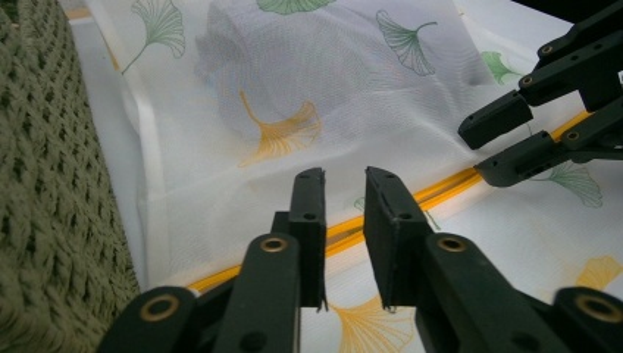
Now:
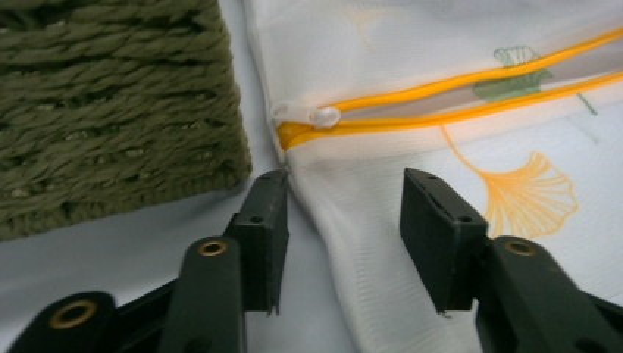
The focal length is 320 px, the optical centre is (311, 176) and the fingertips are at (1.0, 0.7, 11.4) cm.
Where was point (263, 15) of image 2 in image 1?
[158, 191]
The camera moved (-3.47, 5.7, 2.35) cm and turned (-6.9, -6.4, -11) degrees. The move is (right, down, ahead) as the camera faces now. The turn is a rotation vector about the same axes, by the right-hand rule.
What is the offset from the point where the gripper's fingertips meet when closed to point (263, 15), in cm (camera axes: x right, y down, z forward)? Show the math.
Match in image 1: (158, 191)
Lens distortion: small
Without the rotation = (158, 191) rotated by (6.9, 6.4, 11) degrees = (202, 128)
Parallax in y = 128 - 15 = 113 px
Pixels from centre = 128 - 176 = -48 px
Depth = (focal length * move down - pixels from centre * move ahead) / parallax = (320 * 5.7 - (-48) * 2.35) / 113 = (1824 - (-112.8)) / 113 = 1936.8 / 113 = 17.1 cm
Right of the camera = (x - centre x) * depth / focal length = (263 - 311) * 17.1 / 320 = -2.6 cm
Down from the camera = (y - centre y) * depth / focal length = (15 - 176) * 17.1 / 320 = -8.6 cm
From the fingertips = (right, down, depth) - fingertips = (-2.6, -8.6, 17.1) - (1.0, 0.7, 11.4) = (-3.6, -9.3, 5.7) cm
Between the fingers? no
